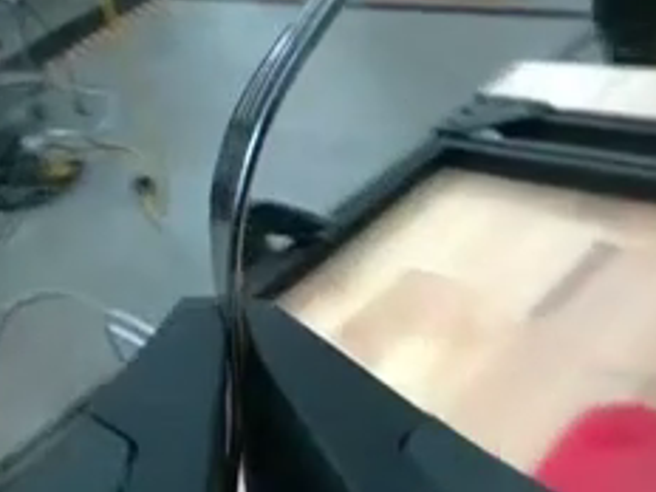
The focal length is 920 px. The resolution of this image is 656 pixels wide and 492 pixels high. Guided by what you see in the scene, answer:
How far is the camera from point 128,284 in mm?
2322

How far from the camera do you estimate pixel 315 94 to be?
312.6cm

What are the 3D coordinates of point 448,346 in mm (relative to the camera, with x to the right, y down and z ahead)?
(63, 54, 533)

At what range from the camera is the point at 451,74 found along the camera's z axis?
303.1 cm

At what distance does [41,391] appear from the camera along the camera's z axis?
6.606 feet

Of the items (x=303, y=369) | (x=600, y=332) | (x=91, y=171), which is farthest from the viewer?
(x=91, y=171)

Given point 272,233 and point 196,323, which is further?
point 272,233

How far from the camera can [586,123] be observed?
680mm

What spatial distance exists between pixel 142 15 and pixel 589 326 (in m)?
4.119

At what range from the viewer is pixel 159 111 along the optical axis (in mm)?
3272

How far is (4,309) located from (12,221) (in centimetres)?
49.2

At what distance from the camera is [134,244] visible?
97.87 inches

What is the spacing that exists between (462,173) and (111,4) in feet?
13.610

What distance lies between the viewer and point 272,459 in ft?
0.283

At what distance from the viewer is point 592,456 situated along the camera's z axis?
1.185 ft

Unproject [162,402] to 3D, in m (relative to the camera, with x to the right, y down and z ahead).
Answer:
(-0.014, 0.013, 0.077)

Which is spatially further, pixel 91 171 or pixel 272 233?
pixel 91 171

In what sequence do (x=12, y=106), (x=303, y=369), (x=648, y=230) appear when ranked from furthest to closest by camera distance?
(x=12, y=106) > (x=648, y=230) > (x=303, y=369)

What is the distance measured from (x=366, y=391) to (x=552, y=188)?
1.915 ft

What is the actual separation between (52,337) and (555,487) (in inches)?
77.66

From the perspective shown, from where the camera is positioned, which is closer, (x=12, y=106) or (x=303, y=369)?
(x=303, y=369)

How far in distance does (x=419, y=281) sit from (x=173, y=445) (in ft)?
1.715

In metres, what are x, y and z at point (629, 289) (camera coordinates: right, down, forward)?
(0.160, 0.022, 0.546)
